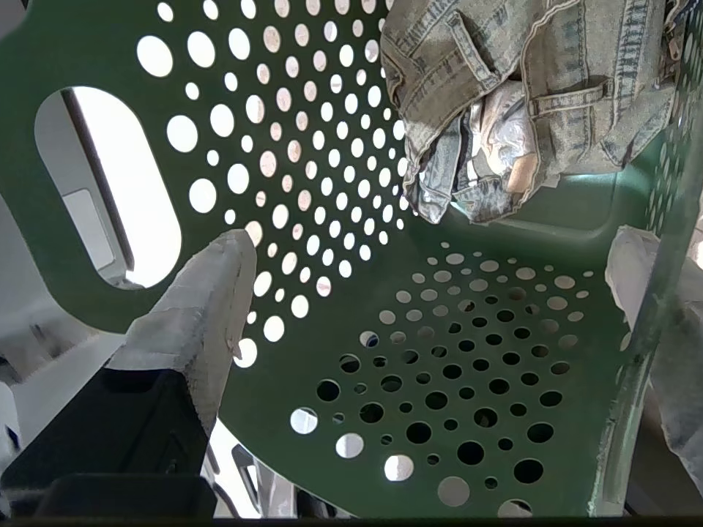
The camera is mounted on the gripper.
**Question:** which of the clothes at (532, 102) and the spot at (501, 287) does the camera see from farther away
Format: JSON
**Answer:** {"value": "spot at (501, 287)"}

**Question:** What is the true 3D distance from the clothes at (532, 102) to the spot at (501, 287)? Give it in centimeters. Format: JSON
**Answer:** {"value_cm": 16.1}

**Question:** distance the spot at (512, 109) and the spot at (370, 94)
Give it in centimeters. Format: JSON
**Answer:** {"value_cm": 11.1}

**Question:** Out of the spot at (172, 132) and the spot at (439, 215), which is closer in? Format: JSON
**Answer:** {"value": "spot at (172, 132)"}

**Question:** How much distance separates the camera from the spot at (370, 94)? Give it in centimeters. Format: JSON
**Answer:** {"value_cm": 37.4}

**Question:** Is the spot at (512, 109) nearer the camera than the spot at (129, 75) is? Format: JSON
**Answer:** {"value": false}

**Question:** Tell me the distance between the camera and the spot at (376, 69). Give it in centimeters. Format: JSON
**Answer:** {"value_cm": 37.4}

